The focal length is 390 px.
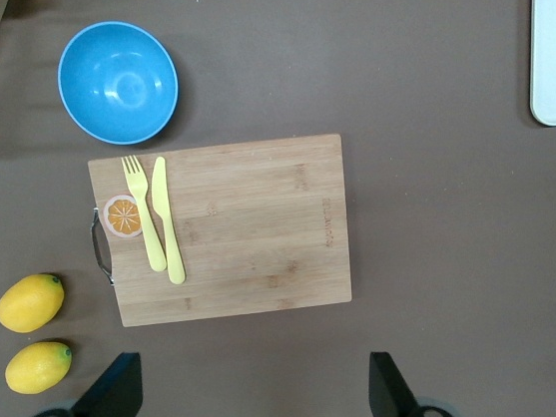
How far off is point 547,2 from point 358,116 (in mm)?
278

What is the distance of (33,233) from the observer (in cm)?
52.6

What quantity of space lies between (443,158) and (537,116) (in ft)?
0.445

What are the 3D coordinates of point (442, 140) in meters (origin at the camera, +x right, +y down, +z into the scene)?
(0.224, -0.093, 0.525)

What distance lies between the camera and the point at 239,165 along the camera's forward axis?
50.6 cm

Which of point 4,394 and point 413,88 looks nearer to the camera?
point 413,88

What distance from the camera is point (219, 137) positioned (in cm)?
51.2

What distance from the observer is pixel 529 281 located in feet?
1.876

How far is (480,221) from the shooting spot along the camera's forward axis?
55.0 centimetres

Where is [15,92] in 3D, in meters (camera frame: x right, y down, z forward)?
(-0.332, -0.147, 0.490)

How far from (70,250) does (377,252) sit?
431 millimetres

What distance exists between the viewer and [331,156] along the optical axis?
50.8cm

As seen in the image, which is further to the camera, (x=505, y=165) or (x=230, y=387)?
(x=230, y=387)

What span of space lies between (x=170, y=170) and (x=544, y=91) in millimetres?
509

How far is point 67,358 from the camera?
1.745 ft

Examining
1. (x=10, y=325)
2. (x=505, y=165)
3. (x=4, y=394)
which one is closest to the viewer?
(x=10, y=325)

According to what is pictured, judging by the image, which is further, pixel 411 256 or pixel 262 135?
pixel 411 256

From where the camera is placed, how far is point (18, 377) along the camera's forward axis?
0.501m

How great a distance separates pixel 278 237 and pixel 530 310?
40.7 cm

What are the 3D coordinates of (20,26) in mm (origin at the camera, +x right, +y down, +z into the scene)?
(-315, -223, 475)

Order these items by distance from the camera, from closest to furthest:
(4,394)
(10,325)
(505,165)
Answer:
(10,325), (505,165), (4,394)

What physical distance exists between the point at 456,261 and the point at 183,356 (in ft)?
1.402

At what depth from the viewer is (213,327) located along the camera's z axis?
56.4cm
